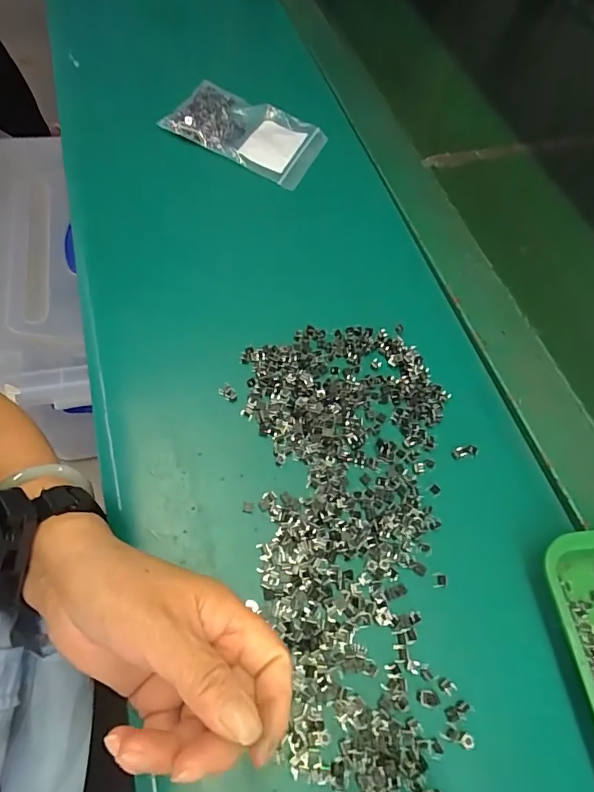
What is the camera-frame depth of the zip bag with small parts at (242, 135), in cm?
47.2
